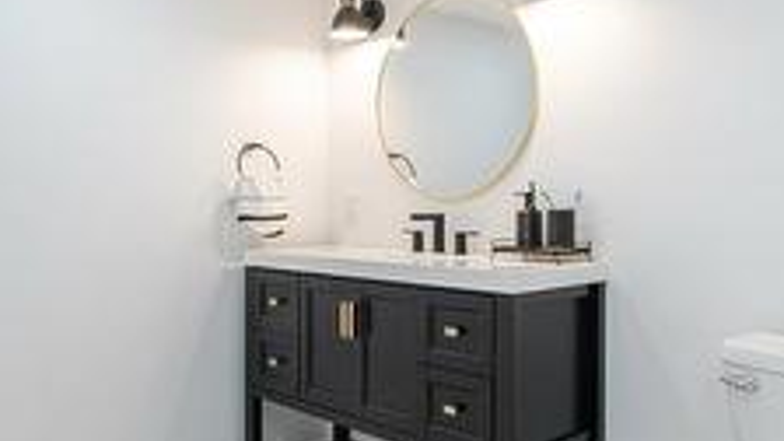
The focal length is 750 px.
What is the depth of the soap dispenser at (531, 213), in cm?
225.8
